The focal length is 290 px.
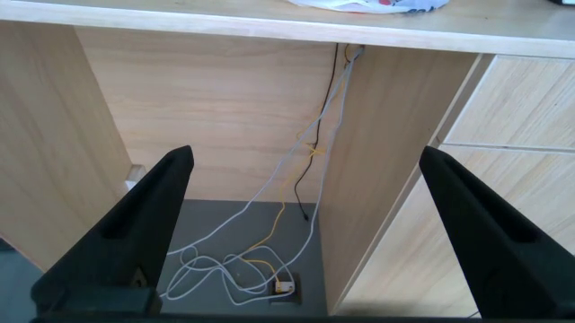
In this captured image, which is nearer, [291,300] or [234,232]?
[291,300]

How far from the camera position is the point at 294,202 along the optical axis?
51.18 inches

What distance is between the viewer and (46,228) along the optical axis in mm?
725

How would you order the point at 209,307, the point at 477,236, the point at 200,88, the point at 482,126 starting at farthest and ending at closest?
the point at 209,307
the point at 200,88
the point at 482,126
the point at 477,236

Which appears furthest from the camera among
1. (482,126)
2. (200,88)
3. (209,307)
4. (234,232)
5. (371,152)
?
(234,232)

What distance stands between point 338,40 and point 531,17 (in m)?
0.236

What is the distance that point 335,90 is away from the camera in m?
0.887

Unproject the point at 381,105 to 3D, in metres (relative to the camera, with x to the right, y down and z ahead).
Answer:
(0.186, -0.138, 0.637)

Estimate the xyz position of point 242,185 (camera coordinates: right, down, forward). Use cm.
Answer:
(-19.4, 5.4, 121.7)

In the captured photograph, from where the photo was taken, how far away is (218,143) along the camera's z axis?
1054mm

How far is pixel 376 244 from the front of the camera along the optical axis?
645mm

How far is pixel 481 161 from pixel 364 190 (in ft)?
0.979

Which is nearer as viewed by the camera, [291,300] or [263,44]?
[263,44]

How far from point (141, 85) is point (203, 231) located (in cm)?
57.6

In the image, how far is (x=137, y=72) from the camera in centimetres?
85.8

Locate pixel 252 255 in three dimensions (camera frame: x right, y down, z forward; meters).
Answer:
(-0.143, 0.310, 1.145)

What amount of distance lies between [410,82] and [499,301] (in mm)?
488

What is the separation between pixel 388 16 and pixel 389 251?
483 millimetres

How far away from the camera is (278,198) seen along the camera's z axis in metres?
1.279

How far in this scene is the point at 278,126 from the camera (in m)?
1.004

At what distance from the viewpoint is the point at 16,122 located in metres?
0.625

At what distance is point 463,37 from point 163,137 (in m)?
0.940

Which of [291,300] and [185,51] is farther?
[291,300]
